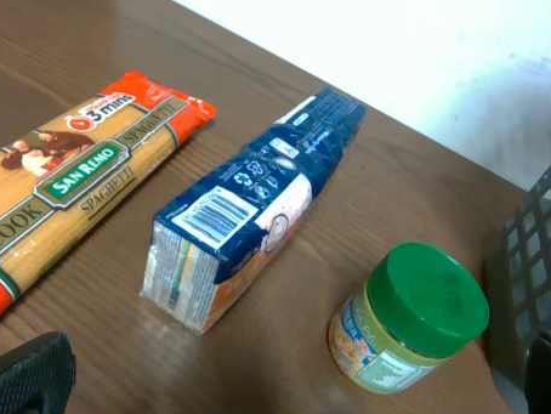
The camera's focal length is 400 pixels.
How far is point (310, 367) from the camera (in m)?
0.260
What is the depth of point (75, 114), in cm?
31.2
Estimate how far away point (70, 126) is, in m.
0.300
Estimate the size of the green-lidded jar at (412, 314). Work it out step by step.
Physical size ≈ 10.0 cm
Opposite edges: (349, 377), (461, 266)
Apparent size = √((461 - 349)² + (377 - 266)²) = 158 px
